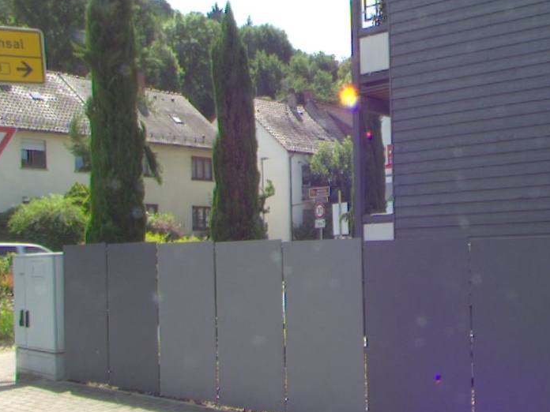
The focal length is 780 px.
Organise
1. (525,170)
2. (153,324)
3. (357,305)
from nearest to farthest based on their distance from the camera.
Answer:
(357,305) < (153,324) < (525,170)

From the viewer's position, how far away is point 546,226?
26.7ft

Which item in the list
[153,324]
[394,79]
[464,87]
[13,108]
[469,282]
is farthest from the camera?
[13,108]

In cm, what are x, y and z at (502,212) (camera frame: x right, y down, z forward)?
(257, 7, 850)

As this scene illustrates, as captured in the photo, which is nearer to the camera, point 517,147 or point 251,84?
point 517,147

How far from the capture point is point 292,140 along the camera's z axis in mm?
53367

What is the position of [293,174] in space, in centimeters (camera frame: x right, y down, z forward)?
(134, -198, 5214)

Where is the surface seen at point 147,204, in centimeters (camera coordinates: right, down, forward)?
(-162, -1, 1051)

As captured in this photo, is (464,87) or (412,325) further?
(464,87)

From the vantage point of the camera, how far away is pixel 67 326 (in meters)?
8.85

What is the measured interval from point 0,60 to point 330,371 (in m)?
7.38

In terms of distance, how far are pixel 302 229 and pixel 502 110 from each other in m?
42.3

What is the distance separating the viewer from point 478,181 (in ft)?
28.7

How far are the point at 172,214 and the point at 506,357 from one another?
3508 centimetres

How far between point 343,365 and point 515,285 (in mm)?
1560

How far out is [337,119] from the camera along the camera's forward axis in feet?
196

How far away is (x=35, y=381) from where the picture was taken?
901cm

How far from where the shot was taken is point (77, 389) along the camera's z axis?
8223 millimetres

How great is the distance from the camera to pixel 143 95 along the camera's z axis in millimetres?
10989

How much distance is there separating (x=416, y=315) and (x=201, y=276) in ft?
7.88

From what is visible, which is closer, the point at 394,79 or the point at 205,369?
the point at 205,369

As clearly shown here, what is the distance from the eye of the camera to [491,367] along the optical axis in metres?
5.10

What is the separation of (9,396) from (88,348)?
0.87m
